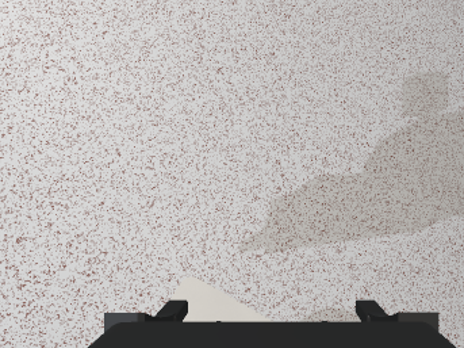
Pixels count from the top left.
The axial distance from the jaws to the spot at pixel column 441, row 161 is 12.9 centimetres.
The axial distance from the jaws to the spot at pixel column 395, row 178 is 11.1 centimetres.
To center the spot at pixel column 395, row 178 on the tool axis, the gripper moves 11.0 centimetres right and 6.7 centimetres up.
